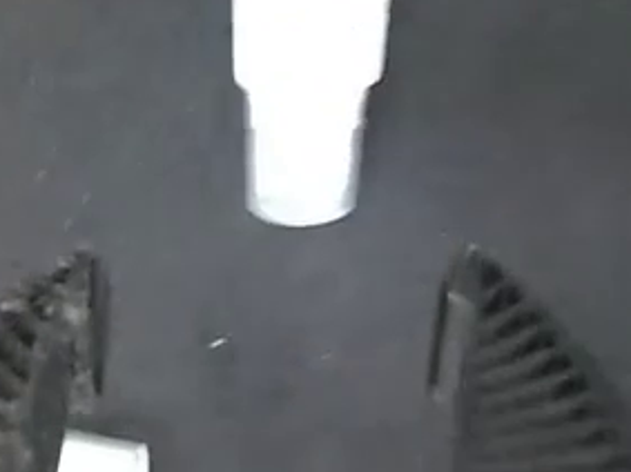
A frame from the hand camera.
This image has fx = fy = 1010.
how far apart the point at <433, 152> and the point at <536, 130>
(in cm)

1.9 centimetres or so.

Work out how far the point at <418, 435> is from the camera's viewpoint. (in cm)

It's about 21.3 centimetres away.

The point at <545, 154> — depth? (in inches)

About 7.7 inches.

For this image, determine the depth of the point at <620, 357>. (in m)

The depth is 0.213 metres.

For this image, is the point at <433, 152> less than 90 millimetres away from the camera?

no

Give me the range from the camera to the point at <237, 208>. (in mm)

Roughly 190 millimetres from the viewpoint.

